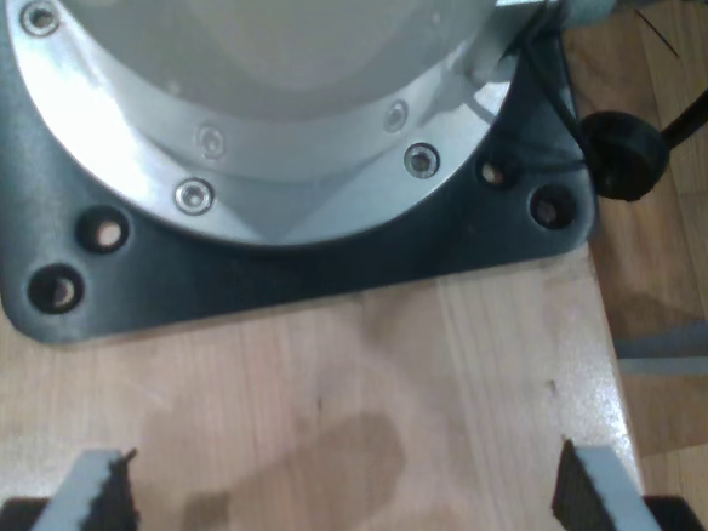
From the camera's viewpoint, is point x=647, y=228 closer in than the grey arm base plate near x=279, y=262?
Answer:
nope
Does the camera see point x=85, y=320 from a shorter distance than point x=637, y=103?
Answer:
yep
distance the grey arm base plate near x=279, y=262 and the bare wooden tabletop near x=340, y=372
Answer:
36 mm
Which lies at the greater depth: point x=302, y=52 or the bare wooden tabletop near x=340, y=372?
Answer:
the bare wooden tabletop near x=340, y=372
